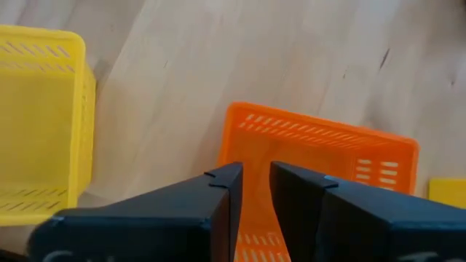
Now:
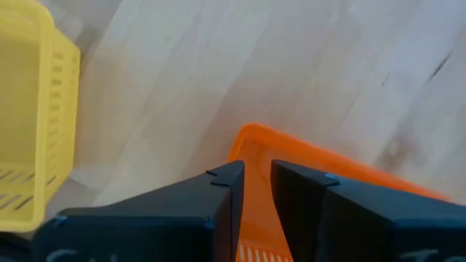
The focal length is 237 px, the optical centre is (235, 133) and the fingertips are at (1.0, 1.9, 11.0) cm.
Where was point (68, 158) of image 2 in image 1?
[88, 170]
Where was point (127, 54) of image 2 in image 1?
[132, 80]
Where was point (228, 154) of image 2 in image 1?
[221, 144]
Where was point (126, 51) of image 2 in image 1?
[131, 77]
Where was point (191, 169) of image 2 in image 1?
[192, 173]
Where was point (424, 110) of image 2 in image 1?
[384, 91]
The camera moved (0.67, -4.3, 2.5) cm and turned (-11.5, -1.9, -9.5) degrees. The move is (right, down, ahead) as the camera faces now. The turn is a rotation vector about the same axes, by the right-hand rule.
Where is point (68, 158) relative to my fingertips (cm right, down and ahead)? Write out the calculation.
In image 1: (88, 170)
Lens distortion: small
With the camera's turn undone = (88, 170) rotated by (11.5, 1.9, 9.5) degrees = (99, 99)
Disparity in y = 99 - 158 = -59 px
Pixels from centre = 99 - 133 = -34 px
Depth = (focal length × move down - pixels from centre × move ahead) / disparity = (237 × (-4.3) - (-34) × 2.5) / (-59) = (-1019.1 - (-85)) / (-59) = -934.1 / (-59) = 15.8 cm
Right of the camera ≈ -11.3 cm
Down from the camera ≈ 1.7 cm
From the fingertips = (right, down, depth) - fingertips = (-11.3, 1.7, 15.8) - (1.0, 1.9, 11.0) = (-12.3, -0.2, 4.8) cm
Between the fingers? no
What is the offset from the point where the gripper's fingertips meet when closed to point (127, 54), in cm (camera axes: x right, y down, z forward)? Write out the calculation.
In image 1: (132, 80)
Lens distortion: small
With the camera's turn undone = (132, 80) rotated by (11.5, 1.9, 9.5) degrees = (149, 11)
Disparity in y = 11 - 54 = -43 px
Pixels from centre = 11 - 133 = -122 px
Depth = (focal length × move down - pixels from centre × move ahead) / disparity = (237 × (-4.3) - (-122) × 2.5) / (-43) = (-1019.1 - (-305)) / (-43) = -714.1 / (-43) = 16.6 cm
Right of the camera ≈ -7.7 cm
Down from the camera ≈ -5.6 cm
From the fingertips = (right, down, depth) - fingertips = (-7.7, -5.6, 16.6) - (1.0, 1.9, 11.0) = (-8.7, -7.5, 5.6) cm
Between the fingers? no
